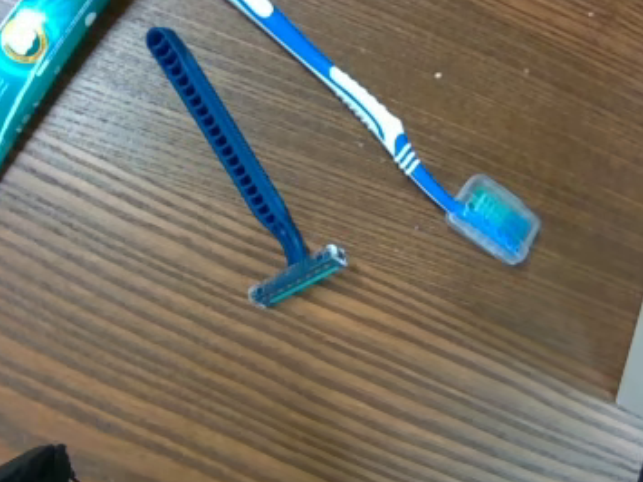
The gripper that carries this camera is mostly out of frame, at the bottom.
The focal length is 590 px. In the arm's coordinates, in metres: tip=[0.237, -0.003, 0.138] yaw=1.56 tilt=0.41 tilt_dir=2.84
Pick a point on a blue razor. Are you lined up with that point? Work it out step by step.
Blue razor: pixel (310, 267)
Spot straight below the gripper: (311, 324)
Gap right in the picture ≈ -0.001 m
Gap up in the picture ≈ 0.025 m
Picture right, in the arm's axes = (cos(yaw), sin(yaw)) = (cos(1.56), sin(1.56)) = (0.011, 1.000)
Picture up, in the arm's axes = (-sin(yaw), cos(yaw)) = (-1.000, 0.011)
Move = gap right × picture right + gap up × picture up = -0.001 × (0.011, 1.000) + 0.025 × (-1.000, 0.011) = (-0.025, -0.001) m
Target = tip + move = (0.237, -0.003) + (-0.025, -0.001) = (0.212, -0.004) m
Length of the move = √((-0.025)² + (-0.001)²) = 0.025 m
Lined up (within 0.02 m)? 0.025 ≥ 0.02, so no
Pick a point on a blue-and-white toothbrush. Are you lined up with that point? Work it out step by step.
Blue-and-white toothbrush: pixel (488, 212)
Spot straight below the gripper: (311, 324)
Gap right in the picture ≈ 0.070 m
Gap up in the picture ≈ 0.048 m
Picture right, in the arm's axes = (cos(yaw), sin(yaw)) = (cos(1.56), sin(1.56)) = (0.011, 1.000)
Picture up, in the arm's axes = (-sin(yaw), cos(yaw)) = (-1.000, 0.011)
Move = gap right × picture right + gap up × picture up = 0.070 × (0.011, 1.000) + 0.048 × (-1.000, 0.011) = (-0.047, 0.071) m
Target = tip + move = (0.237, -0.003) + (-0.047, 0.071) = (0.190, 0.068) m
Length of the move = √((-0.047)² + 0.071²) = 0.085 m
Lined up (within 0.02 m)? 0.085 ≥ 0.02, so no
